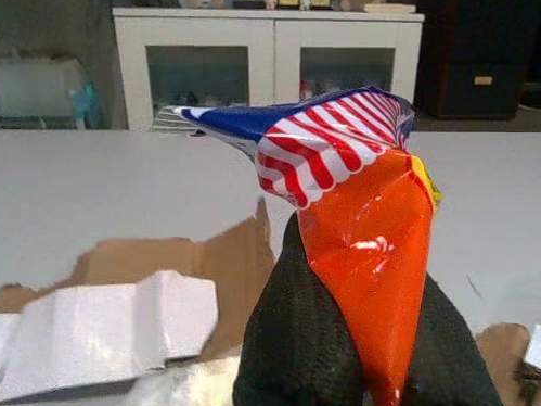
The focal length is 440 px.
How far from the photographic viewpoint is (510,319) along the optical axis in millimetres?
302

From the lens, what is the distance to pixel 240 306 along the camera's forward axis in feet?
0.932

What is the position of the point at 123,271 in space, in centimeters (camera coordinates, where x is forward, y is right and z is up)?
(30.2, -9.7, -4.5)

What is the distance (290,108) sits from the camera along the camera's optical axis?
0.280ft

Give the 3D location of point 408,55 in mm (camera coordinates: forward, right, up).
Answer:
(1037, 334, 357)

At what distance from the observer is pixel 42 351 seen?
263mm

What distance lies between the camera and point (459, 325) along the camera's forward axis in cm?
6.4

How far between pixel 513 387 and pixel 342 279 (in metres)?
0.226

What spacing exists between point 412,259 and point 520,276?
13.50 inches

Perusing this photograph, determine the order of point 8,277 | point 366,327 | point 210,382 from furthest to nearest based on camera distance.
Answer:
point 8,277, point 210,382, point 366,327

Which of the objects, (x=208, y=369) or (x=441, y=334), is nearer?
(x=441, y=334)

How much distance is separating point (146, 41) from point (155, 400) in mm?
943

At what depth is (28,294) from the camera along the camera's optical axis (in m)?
0.328

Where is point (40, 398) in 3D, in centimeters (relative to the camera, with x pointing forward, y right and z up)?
(25.0, -12.3, -10.5)

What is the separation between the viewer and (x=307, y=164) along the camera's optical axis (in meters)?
0.075

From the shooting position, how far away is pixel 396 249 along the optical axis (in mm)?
64

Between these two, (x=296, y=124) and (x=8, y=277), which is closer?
(x=296, y=124)

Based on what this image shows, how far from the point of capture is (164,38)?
40.08 inches

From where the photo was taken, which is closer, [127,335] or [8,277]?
[127,335]

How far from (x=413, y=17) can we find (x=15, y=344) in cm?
101.6

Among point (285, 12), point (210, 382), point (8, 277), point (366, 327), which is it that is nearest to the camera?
point (366, 327)

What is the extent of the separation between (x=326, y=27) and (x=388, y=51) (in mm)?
162

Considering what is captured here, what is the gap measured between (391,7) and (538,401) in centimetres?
101.9
